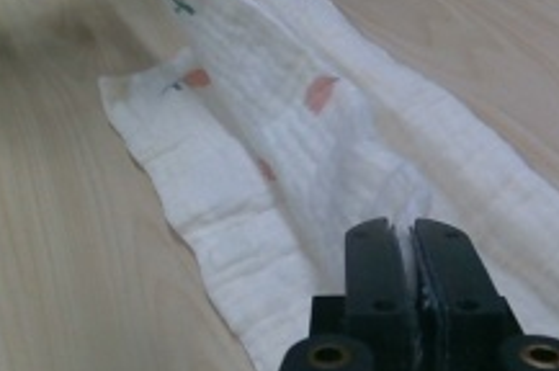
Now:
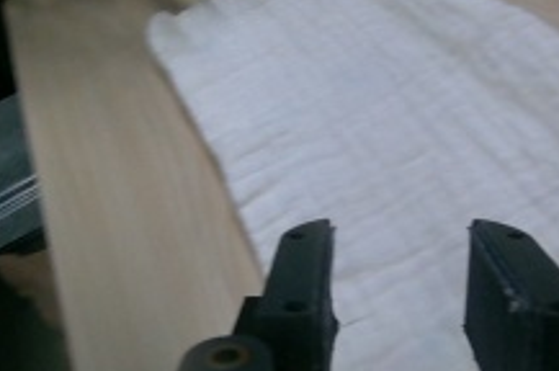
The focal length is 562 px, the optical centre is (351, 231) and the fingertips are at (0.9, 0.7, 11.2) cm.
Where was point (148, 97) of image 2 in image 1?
[94, 152]
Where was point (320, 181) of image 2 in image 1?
[252, 245]
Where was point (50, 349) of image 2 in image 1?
out of view
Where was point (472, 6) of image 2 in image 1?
[393, 79]
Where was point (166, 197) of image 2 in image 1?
[102, 255]
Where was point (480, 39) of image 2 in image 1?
[398, 112]
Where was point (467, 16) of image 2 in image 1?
[388, 89]
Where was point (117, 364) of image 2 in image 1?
out of view
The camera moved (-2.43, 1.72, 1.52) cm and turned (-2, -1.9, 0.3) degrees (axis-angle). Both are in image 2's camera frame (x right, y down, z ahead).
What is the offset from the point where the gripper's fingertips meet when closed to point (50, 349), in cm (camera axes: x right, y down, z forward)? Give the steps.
Same point in image 1: out of view, so can't triangulate
Depth ≈ 27.2 cm
Right of the camera ≈ -14.7 cm
Down from the camera ≈ 5.8 cm
From the fingertips = (right, down, depth) − fingertips = (-14.7, 5.8, 27.2) − (0.9, 0.7, 11.2) = (-15.6, 5.1, 16.0) cm
Would the fingertips close on that exact spot? no
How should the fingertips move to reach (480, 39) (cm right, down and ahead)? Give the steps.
Same point in image 1: (398, 112)
Lens distortion: small
With the camera's turn undone = (398, 112) rotated by (2, 1.9, -0.3) degrees = (417, 91)
Parallax in x = 417 − 480 = -63 px
Pixels from centre = 417 − 351 = 66 px
Depth = (focal length × move right − pixels from centre × move ahead) ÷ parallax = (562 × (-2.43) − 66 × 1.52) ÷ (-63) = (-1365.66 − 100.32) ÷ (-63) = -1465.98 ÷ (-63) = 23.3 cm
Right of the camera = (x − centre x) × depth ÷ focal length = (480 − 351) × 23.3 ÷ 562 = 5.3 cm
Down from the camera = (y − centre y) × depth ÷ focal length = (39 − 231) × 23.3 ÷ 562 = -8.0 cm
From the fingertips = (right, down, depth) − fingertips = (5.3, -8.0, 23.3) − (0.9, 0.7, 11.2) = (4.4, -8.7, 12.1) cm
Would the fingertips close on that exact spot? no
